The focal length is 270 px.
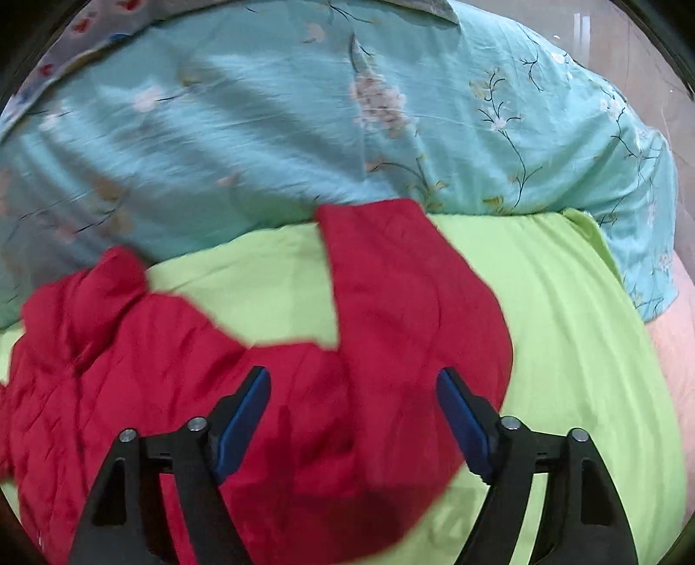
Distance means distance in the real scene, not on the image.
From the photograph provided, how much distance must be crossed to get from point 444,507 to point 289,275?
241mm

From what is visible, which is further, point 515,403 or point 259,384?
point 515,403

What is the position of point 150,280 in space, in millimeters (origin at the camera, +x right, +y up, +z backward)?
(-232, 19, -243)

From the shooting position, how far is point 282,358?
17.6 centimetres

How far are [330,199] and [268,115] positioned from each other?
11.3 centimetres

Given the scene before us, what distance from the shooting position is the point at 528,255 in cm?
27.6

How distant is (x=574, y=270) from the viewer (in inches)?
10.05

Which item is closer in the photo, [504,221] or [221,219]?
[221,219]

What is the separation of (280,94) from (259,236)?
5.88 inches

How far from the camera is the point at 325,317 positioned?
23.3 centimetres

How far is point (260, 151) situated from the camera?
0.219 m

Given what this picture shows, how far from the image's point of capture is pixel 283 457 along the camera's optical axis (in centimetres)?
13.7

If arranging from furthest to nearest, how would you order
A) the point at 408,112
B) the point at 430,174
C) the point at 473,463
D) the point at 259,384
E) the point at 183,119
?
the point at 430,174 → the point at 408,112 → the point at 183,119 → the point at 259,384 → the point at 473,463

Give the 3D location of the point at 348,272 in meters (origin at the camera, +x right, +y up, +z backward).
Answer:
(-0.003, 0.019, -0.199)

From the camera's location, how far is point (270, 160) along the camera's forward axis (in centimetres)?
22.8

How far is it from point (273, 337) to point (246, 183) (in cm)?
15.1

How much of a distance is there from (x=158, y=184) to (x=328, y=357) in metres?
0.231

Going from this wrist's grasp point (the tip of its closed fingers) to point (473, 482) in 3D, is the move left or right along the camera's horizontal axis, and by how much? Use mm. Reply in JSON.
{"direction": "right", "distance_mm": 89}

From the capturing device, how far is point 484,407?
8.0 cm

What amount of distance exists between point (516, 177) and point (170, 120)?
43.0 cm

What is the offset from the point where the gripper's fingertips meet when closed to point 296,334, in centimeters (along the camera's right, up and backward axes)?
(-4.8, 0.5, -9.5)

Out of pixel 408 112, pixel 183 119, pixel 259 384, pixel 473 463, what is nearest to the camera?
pixel 473 463

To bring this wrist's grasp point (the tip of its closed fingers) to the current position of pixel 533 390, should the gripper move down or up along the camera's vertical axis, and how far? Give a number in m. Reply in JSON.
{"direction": "down", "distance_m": 0.043}

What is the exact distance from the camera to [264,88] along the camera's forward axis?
0.606ft

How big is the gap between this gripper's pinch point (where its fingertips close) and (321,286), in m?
0.132

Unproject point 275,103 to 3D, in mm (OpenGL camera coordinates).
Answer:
(-72, 184, -197)
